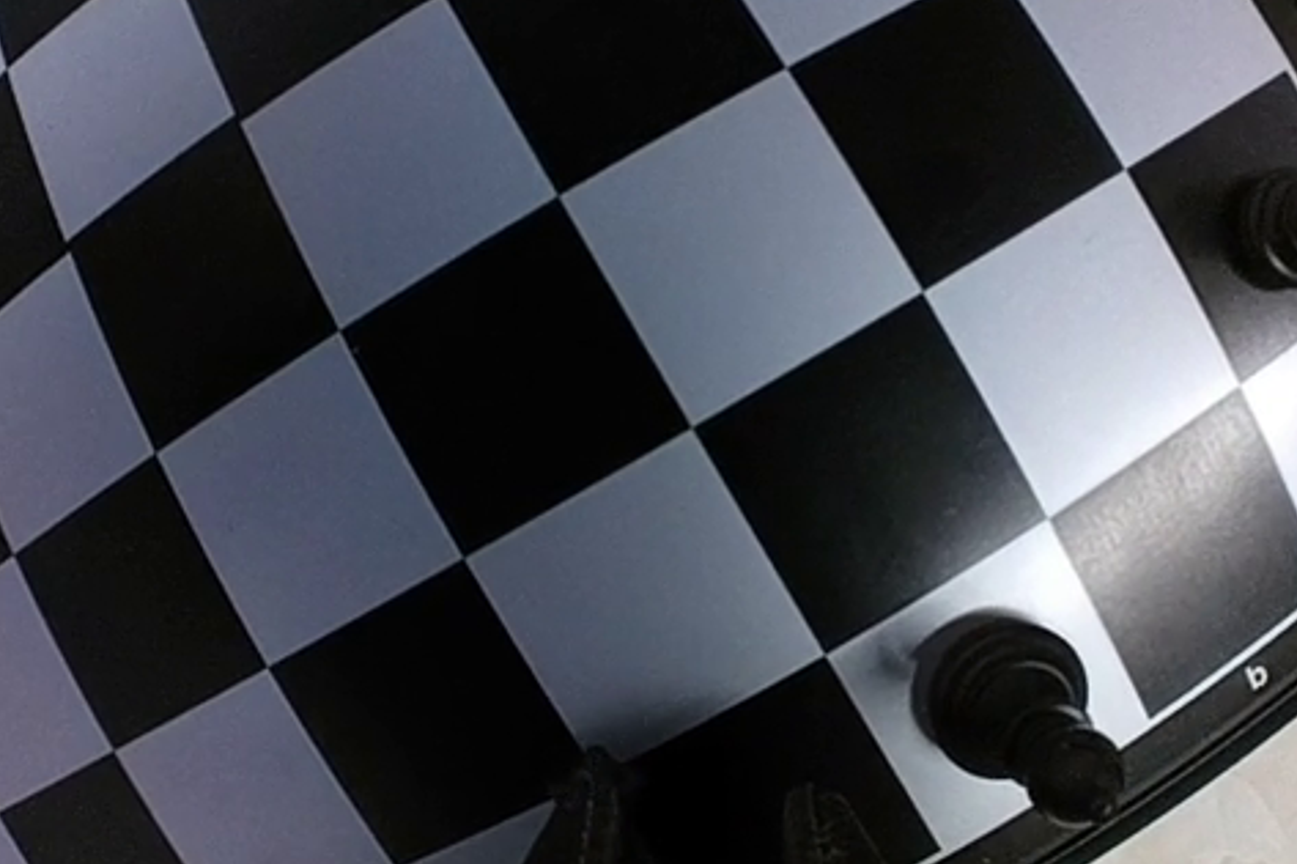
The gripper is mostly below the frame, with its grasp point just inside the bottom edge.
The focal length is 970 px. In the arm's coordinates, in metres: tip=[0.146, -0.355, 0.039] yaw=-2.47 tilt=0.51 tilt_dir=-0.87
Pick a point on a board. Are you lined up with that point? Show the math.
Board: pixel (516, 229)
Spot straight below the gripper: (701, 778)
Offset right in the picture ≈ -0.021 m
Offset up in the picture ≈ 0.067 m
Picture right, in the arm's axes = (cos(yaw), sin(yaw)) = (cos(-2.47), sin(-2.47)) = (-0.783, -0.622)
Picture up, in the arm's axes = (-sin(yaw), cos(yaw)) = (0.622, -0.783)
Move = offset right × picture right + offset up × picture up = -0.021 × (-0.783, -0.622) + 0.067 × (0.622, -0.783) = (0.058, -0.039) m
Target = tip + move = (0.146, -0.355) + (0.058, -0.039) = (0.204, -0.394) m
Distance to move = √(0.058² + (-0.039)²) = 0.070 m
Lined up (within 0.02 m)? 0.070 ≥ 0.02, so no
